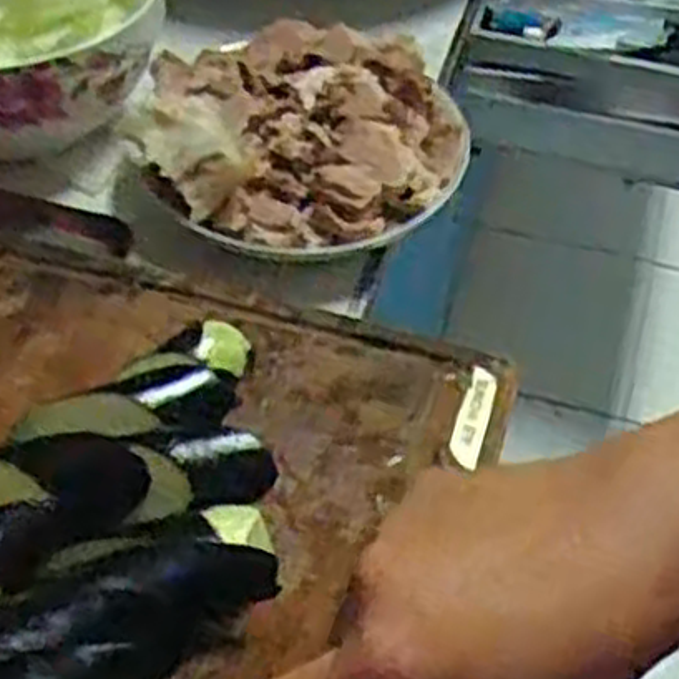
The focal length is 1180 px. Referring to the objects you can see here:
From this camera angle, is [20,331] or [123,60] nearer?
[20,331]

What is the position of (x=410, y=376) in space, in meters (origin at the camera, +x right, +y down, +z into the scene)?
(0.032, 0.016, 0.536)

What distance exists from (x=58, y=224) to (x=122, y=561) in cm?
27.9

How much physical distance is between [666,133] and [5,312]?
0.816 meters

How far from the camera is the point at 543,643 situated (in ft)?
0.965

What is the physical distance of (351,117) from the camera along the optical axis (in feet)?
2.015

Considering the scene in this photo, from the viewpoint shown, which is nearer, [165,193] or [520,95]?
[165,193]

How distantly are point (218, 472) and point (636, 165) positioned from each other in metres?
0.874

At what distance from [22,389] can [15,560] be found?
0.114 m

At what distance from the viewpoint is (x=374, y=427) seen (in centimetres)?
51.7

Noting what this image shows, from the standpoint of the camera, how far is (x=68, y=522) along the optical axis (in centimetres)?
44.2

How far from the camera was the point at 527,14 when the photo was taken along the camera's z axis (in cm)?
129.5

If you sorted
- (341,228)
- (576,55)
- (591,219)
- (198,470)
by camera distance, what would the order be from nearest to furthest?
(198,470) < (341,228) < (576,55) < (591,219)

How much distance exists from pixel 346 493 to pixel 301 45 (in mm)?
275

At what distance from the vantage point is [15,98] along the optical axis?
23.27 inches

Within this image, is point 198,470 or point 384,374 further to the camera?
point 384,374

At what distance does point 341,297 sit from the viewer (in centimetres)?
60.4

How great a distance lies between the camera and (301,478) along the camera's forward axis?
1.631ft

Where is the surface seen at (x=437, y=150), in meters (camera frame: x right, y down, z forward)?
(0.053, -0.103, 0.636)

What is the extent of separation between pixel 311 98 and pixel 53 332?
7.33 inches

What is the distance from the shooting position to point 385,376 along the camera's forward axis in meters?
0.535

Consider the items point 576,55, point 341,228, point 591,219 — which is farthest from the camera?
point 591,219

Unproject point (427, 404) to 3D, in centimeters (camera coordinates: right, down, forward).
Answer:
(3.9, 2.9, 52.8)
